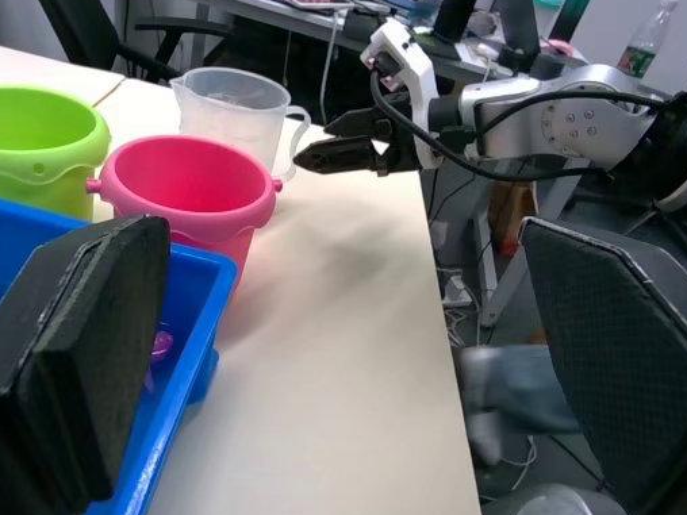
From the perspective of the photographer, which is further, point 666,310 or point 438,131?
point 438,131

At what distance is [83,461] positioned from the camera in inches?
2.46

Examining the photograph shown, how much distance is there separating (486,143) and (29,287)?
356 millimetres

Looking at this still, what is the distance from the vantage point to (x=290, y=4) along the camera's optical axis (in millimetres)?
1135

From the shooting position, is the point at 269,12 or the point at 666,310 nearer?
the point at 666,310

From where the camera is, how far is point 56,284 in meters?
0.062

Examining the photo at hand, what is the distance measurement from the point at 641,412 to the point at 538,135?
32.9cm

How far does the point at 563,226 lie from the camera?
88 mm

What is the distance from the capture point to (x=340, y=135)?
435 millimetres

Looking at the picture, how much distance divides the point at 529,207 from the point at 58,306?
5.791 feet

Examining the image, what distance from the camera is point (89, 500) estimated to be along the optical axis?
2.64 inches

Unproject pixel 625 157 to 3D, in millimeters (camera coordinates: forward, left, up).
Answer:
(350, -180, 64)

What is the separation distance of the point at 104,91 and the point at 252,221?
0.410m

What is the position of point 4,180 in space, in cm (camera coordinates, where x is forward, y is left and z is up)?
(29.4, 19.5, 4.4)

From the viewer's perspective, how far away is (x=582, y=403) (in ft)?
0.263

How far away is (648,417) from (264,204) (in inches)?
10.64

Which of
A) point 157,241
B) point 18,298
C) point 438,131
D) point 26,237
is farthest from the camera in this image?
point 438,131

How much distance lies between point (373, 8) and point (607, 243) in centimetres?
129.3

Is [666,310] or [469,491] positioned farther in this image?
[469,491]

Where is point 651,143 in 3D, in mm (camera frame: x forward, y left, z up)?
(339, -190, 70)

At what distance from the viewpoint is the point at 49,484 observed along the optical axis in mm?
59

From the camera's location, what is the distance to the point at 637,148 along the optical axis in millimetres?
344

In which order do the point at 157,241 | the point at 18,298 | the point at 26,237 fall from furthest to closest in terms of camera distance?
1. the point at 26,237
2. the point at 157,241
3. the point at 18,298
